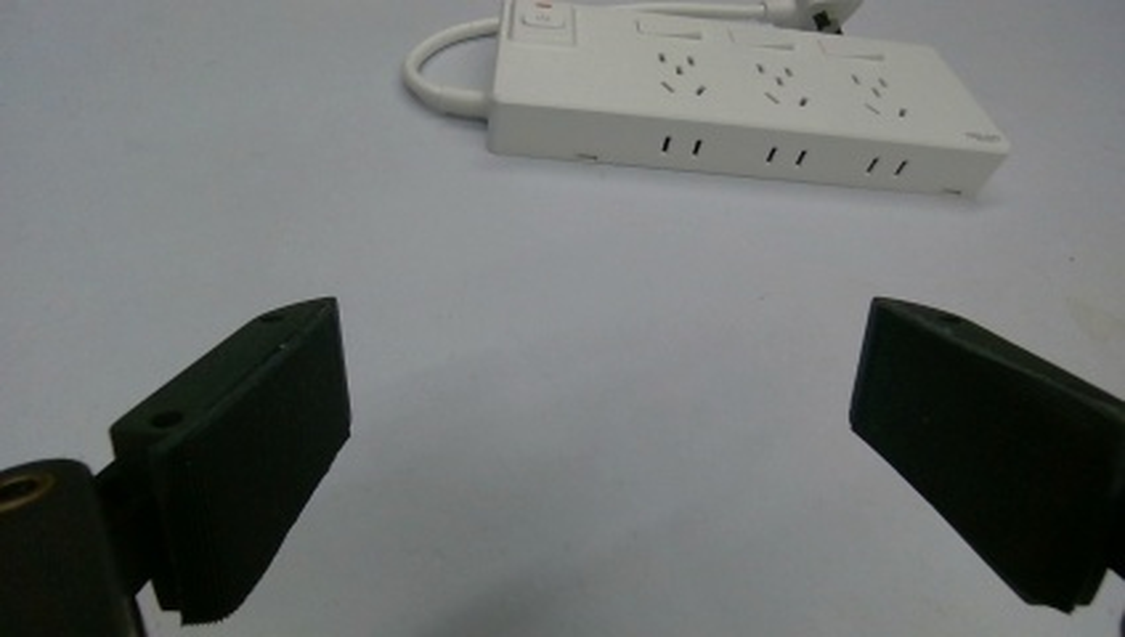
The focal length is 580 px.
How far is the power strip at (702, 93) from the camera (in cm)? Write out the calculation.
True span ≈ 20.9 cm
Endpoints: (497, 74), (991, 120)
Span in pixels = √((991 - 497)² + (120 - 74)²) = 496 px
Distance from the camera = focal length × true span / span in pixels = 580 × 20.9 / 496 = 24.4 cm
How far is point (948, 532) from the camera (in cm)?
15.7
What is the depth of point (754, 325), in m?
0.20
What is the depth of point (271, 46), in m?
0.27
